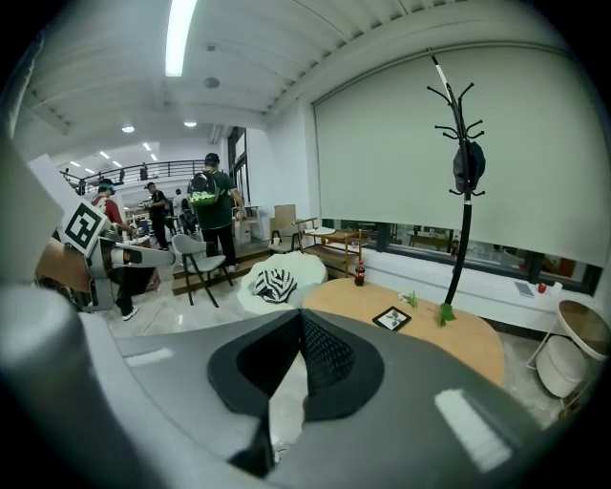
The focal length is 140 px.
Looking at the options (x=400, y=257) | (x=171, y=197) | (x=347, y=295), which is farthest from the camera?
(x=171, y=197)

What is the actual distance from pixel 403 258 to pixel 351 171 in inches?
43.76

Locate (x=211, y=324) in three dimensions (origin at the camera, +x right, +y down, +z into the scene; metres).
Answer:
(-0.805, 0.776, 1.027)

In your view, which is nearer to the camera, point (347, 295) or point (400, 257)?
point (347, 295)

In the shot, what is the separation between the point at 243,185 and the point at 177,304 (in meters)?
4.05

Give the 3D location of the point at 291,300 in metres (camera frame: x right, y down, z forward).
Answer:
(-0.087, 0.483, 1.028)

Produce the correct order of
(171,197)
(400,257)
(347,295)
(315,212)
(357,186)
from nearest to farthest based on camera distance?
(347,295), (400,257), (357,186), (315,212), (171,197)

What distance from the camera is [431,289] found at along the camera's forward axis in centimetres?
95.7

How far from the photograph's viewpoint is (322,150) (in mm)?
1793

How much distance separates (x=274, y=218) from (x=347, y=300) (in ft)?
7.23

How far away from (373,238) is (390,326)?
138.9 cm

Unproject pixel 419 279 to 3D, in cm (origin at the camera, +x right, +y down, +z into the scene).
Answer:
(101.0, 37.8, 103.0)

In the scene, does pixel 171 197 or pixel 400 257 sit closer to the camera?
pixel 400 257

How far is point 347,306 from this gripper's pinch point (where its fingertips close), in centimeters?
67.2

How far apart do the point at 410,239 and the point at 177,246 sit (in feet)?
7.87

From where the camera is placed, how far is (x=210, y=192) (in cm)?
141.6

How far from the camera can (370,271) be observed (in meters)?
1.42

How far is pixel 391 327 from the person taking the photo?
47.8 cm

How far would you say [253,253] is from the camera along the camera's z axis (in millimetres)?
2284

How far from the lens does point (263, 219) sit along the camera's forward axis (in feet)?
9.12

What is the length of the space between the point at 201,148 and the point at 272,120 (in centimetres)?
447.7

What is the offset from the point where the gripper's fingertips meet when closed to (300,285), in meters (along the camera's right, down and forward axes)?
(-0.020, 0.382, 1.132)

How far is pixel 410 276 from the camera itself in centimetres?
109.7

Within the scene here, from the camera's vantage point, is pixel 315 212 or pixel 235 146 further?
pixel 235 146

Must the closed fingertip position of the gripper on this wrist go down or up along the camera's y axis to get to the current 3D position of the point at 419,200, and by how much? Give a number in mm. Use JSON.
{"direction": "up", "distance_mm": 377}

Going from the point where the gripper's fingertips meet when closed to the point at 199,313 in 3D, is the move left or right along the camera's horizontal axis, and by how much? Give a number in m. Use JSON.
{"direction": "left", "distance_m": 1.011}

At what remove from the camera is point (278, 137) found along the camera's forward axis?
2.15m
